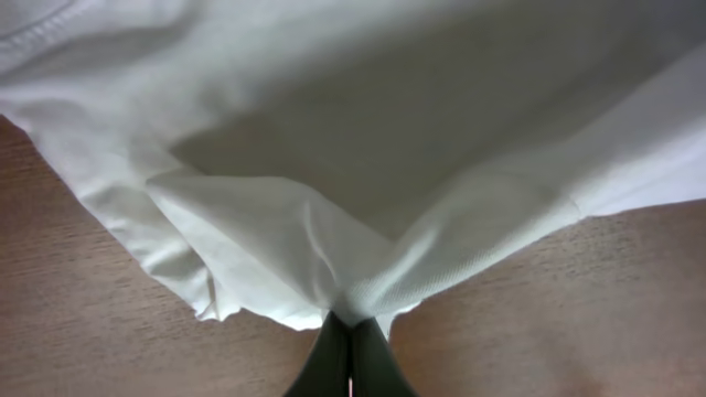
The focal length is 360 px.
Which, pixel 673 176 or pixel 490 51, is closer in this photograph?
pixel 490 51

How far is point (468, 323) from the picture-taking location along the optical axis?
0.652 feet

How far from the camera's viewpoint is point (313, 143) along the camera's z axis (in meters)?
0.136

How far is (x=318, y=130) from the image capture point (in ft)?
0.440

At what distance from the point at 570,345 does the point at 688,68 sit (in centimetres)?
16.4

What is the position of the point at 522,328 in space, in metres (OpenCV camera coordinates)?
(0.097, 0.074, 0.206)

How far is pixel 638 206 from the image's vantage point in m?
0.166

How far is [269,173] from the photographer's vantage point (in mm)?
140

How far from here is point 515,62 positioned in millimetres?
128

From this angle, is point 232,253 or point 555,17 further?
point 232,253

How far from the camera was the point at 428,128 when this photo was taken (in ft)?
0.449

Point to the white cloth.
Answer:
[330, 221]

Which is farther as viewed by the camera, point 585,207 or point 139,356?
point 139,356

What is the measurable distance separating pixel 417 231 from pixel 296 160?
5.5cm

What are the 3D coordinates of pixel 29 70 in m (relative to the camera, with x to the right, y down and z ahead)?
(-0.104, -0.041, 0.113)

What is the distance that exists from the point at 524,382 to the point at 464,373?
47 mm

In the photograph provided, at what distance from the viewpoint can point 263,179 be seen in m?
0.140

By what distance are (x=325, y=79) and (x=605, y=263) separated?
170 millimetres
